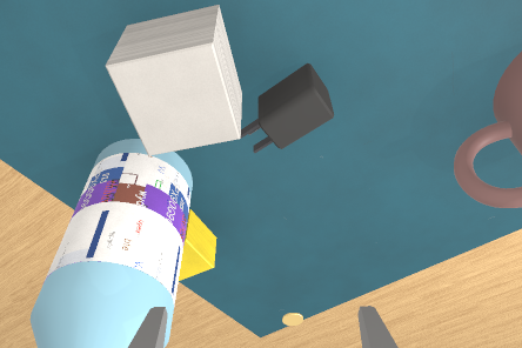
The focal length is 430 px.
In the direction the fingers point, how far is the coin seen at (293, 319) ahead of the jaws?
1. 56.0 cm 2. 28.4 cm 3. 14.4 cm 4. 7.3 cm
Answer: 3
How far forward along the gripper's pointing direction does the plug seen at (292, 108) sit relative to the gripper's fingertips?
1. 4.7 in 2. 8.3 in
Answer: 1
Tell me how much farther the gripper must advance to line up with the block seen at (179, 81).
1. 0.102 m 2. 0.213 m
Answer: 1
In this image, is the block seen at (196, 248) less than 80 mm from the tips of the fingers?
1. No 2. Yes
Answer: 1
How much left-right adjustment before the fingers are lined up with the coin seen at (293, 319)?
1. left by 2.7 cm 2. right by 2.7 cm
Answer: 2
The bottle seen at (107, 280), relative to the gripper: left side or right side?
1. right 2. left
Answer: 2
